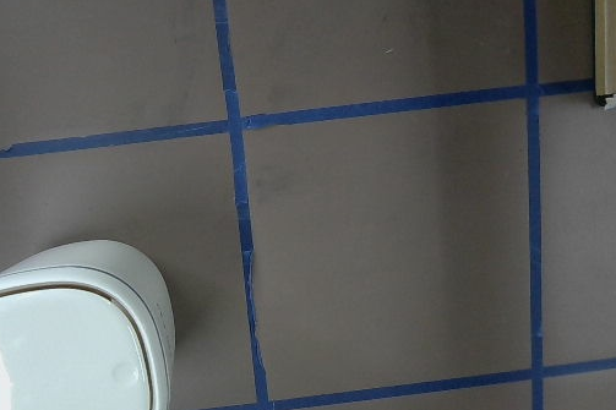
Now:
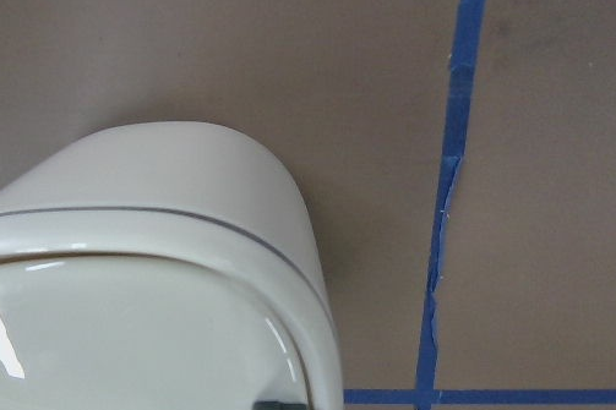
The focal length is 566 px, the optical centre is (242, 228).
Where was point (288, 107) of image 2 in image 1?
[152, 231]
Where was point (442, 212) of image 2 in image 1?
[248, 283]
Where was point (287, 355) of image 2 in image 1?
[130, 329]
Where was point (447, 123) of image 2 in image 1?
[240, 232]
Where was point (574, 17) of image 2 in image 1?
[293, 174]
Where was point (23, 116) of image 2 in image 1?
[1, 249]
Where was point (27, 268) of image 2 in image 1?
[16, 298]
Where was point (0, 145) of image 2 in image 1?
out of view
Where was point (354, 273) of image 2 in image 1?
[205, 326]
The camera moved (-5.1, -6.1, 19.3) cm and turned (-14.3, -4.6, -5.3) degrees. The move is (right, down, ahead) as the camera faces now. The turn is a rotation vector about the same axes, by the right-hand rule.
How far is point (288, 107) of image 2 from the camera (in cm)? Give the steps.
Match in image 1: (152, 231)
Lens distortion: small
Corrected for the turn = (152, 231) rotated by (14.3, 4.6, 5.3) degrees = (203, 81)
Parallax in x = 203 − 288 = -85 px
Pixels from centre = 203 − 242 = -39 px
Depth = (focal length × move right − pixels from centre × move ahead) / parallax = (566 × (-5.1) − (-39) × 19.3) / (-85) = (-2886.6 − (-752.7)) / (-85) = -2133.9 / (-85) = 25.1 cm
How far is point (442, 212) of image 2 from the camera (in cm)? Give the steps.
Match in image 1: (248, 283)
Lens distortion: small
Corrected for the turn = (248, 283) rotated by (14.3, 4.6, 5.3) degrees = (295, 143)
Parallax in x = 295 − 442 = -147 px
Pixels from centre = 295 − 242 = 53 px
Depth = (focal length × move right − pixels from centre × move ahead) / parallax = (566 × (-5.1) − 53 × 19.3) / (-147) = (-2886.6 − 1022.9) / (-147) = -3909.5 / (-147) = 26.6 cm
